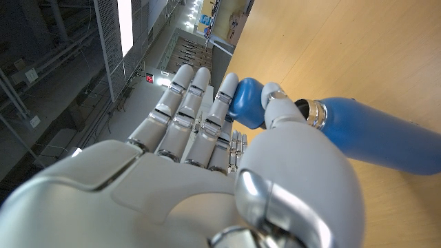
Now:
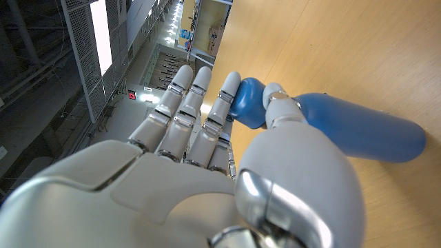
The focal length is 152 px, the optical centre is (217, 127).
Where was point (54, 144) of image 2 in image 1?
[77, 118]
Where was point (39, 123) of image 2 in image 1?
[66, 98]
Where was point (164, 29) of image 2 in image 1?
[184, 13]
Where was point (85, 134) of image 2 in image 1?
[105, 112]
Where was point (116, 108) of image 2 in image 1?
[134, 89]
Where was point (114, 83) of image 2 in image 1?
[133, 64]
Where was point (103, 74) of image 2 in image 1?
[124, 55]
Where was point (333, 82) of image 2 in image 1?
[361, 85]
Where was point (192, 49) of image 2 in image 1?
[211, 36]
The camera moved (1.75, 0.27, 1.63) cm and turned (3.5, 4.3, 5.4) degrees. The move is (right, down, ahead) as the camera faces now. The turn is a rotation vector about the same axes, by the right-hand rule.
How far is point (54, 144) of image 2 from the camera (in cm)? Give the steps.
In image 1: (77, 118)
Lens distortion: small
Without the rotation = (77, 118) rotated by (-3.5, -4.3, -5.4) degrees = (54, 142)
Shift in y = 142 − 144 = -2 px, too small to triangulate
Depth by eye ≈ 381.8 cm
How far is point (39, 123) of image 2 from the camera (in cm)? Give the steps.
In image 1: (66, 98)
Lens distortion: small
Without the rotation = (66, 98) rotated by (-3.5, -4.3, -5.4) degrees = (41, 121)
Shift in x = 41 − 39 = 2 px, too small to triangulate
Depth by eye ≈ 258.6 cm
